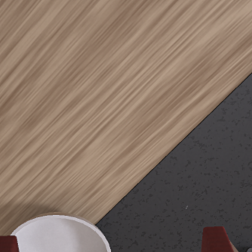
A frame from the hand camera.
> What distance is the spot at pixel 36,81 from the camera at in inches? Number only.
11.5
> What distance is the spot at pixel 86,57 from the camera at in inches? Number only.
11.2
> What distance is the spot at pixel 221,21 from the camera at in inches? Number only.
11.0
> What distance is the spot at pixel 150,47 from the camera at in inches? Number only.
11.2
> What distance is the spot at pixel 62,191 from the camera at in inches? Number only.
13.4
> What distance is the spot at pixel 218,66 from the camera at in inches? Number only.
11.6
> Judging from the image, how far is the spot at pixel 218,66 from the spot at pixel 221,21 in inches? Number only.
1.3
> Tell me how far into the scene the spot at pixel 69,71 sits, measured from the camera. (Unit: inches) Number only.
11.4
